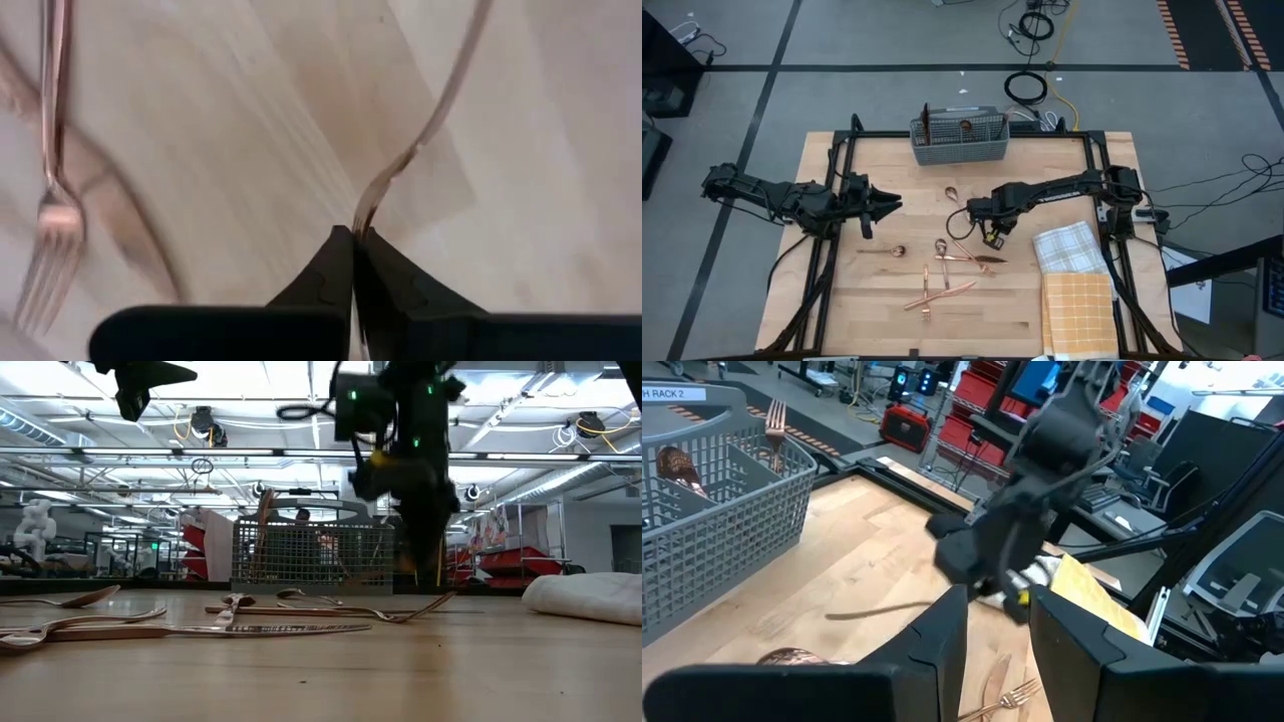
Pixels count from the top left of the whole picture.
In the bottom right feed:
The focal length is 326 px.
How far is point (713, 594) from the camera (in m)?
0.364
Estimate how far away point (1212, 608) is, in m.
2.298
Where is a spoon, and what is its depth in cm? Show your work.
Location: (674, 464)
Edges: (678, 482), (688, 457)
Apparent span = √((688 − 678)² + (482 − 457)²) = 27 px
True span ≈ 3.0 cm
Depth = focal length × true span ÷ apparent span = 326 × 3.0 ÷ 27 = 36.2 cm
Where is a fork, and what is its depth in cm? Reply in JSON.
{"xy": [777, 422], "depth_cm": 44.1}
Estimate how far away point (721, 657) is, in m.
0.329
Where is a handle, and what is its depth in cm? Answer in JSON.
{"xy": [883, 610], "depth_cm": 46.9}
